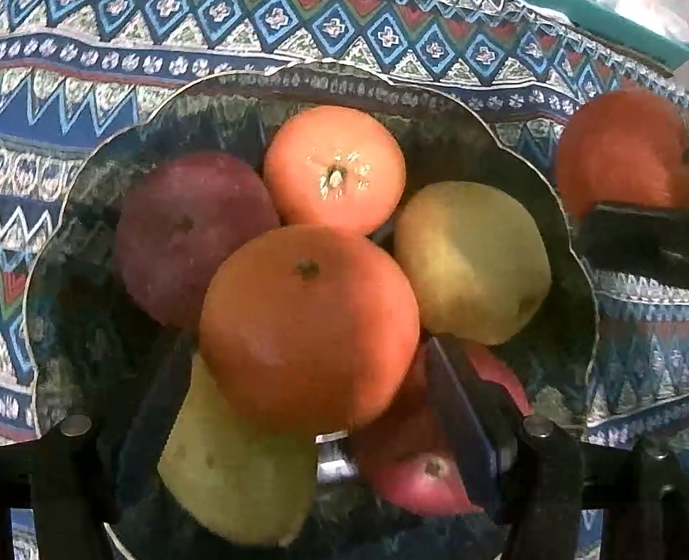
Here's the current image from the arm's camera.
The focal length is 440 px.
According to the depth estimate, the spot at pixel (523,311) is 16.3 centimetres from the camera.
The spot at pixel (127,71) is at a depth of 20.9 centimetres.
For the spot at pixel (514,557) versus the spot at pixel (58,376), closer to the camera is the spot at pixel (514,557).
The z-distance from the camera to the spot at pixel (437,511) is 14.3 centimetres.
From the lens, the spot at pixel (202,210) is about 15.2 centimetres away.
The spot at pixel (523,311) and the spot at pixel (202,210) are 12.9 centimetres apart.
